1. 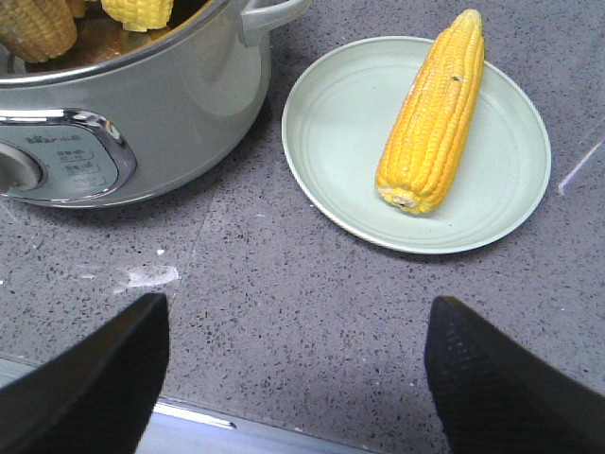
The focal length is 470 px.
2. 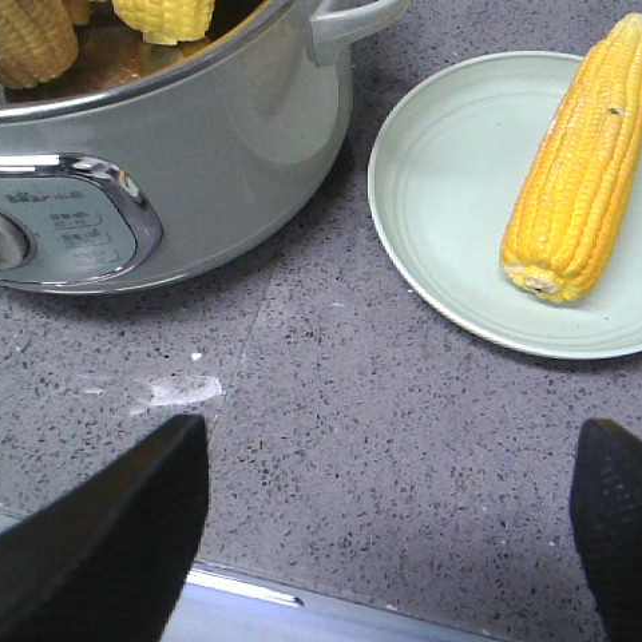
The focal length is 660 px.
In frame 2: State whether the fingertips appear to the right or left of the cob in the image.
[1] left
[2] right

2

